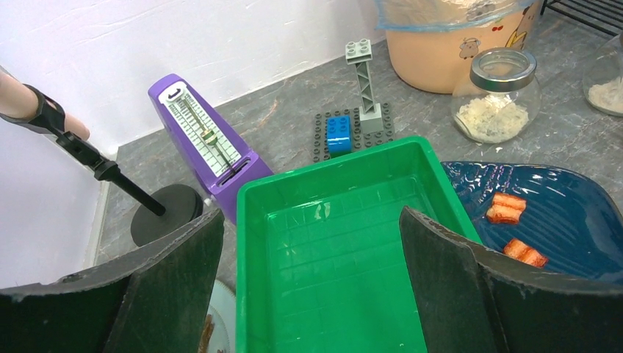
From the camera's view, is my hand to the left of the silver-lidded jar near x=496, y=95? Write 1 for yes and 0 for no. 1
Does the tray near x=325, y=293 need to move down or up in the image so that it reaches the silver-lidded jar? up
Which horizontal direction in the frame leads the tray near x=325, y=293 to the silver-lidded jar? right
